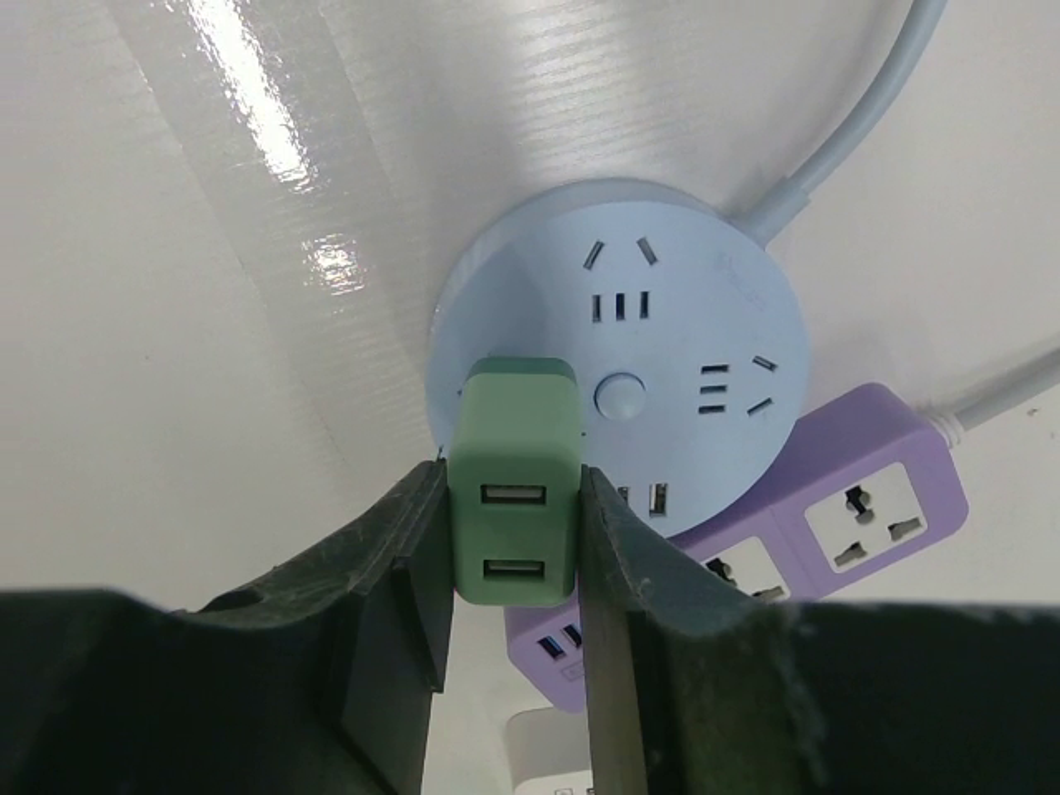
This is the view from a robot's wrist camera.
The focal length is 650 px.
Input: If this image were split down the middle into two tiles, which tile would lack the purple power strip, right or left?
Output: left
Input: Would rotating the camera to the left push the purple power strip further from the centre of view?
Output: yes
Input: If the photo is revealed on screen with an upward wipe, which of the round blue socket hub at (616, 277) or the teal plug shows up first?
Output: the teal plug
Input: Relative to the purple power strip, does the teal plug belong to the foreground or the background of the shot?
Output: the foreground
